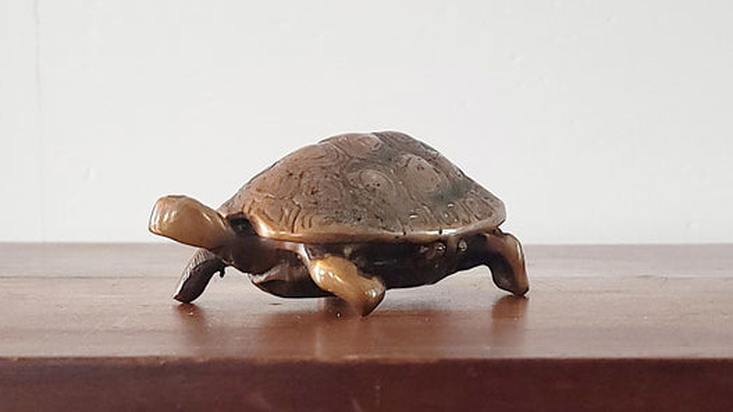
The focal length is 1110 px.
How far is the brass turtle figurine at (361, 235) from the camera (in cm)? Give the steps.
Edge pixels: (156, 235), (495, 195)
Real size ≈ 13.4 cm
Apparent size = √((495 − 156)² + (235 − 195)²) = 341 px
Distance = focal length × real size ÷ apparent size = 1110 × 13.4 ÷ 341 = 43.6 cm
